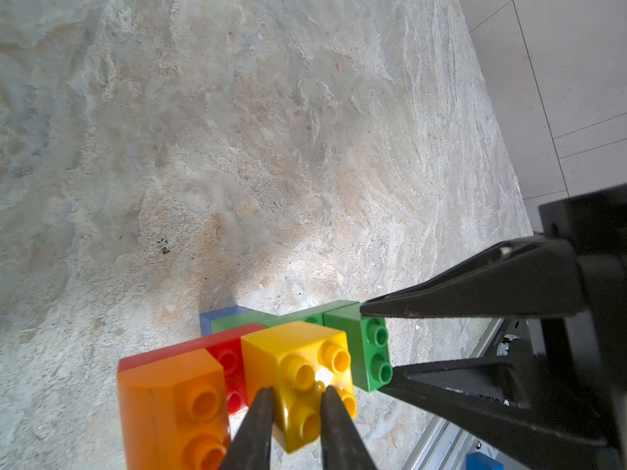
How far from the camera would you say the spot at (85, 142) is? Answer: 6.6in.
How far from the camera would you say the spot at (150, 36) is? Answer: 7.8in.
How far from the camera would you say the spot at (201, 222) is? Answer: 8.0in.
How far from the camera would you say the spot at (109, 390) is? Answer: 6.2in.
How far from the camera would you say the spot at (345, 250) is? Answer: 11.0in.
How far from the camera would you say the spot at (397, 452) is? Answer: 11.3in.
